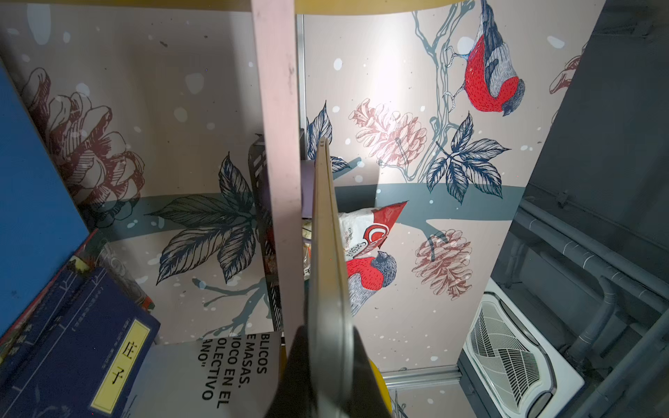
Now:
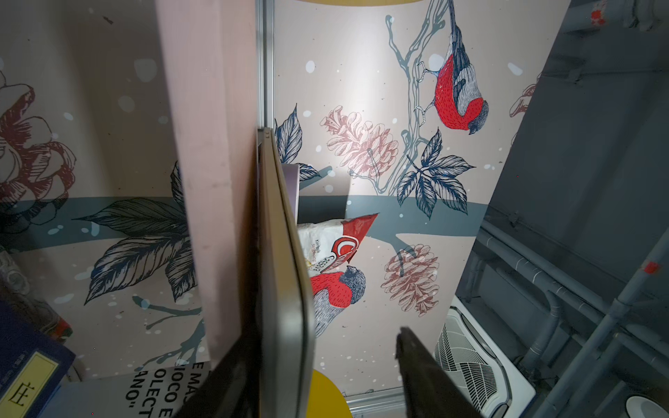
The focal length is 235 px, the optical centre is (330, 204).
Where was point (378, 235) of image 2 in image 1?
[408, 222]
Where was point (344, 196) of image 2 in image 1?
[373, 186]
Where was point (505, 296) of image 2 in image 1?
[550, 282]
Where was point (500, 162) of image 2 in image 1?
[539, 142]
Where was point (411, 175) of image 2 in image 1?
[441, 161]
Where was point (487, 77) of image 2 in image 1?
[523, 54]
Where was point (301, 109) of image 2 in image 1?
[330, 105]
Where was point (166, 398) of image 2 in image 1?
[229, 361]
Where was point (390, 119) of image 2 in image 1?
[418, 107]
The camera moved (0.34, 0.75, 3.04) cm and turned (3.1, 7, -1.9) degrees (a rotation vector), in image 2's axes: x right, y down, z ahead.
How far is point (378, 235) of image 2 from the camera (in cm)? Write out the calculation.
Same point in image 1: (408, 222)
Lens distortion: small
Without the rotation = (408, 222) rotated by (-3.1, -7, 1.9) degrees = (377, 236)
Parallax in x = 377 - 378 = -1 px, too small to triangulate
Estimated depth ≈ 55.9 cm
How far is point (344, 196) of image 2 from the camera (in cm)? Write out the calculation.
Same point in image 1: (373, 186)
Lens distortion: small
Without the rotation = (373, 186) rotated by (-3.1, -7, 1.9) degrees = (344, 200)
Parallax in y = 200 - 196 = 4 px, too small to triangulate
Estimated depth ≈ 50.4 cm
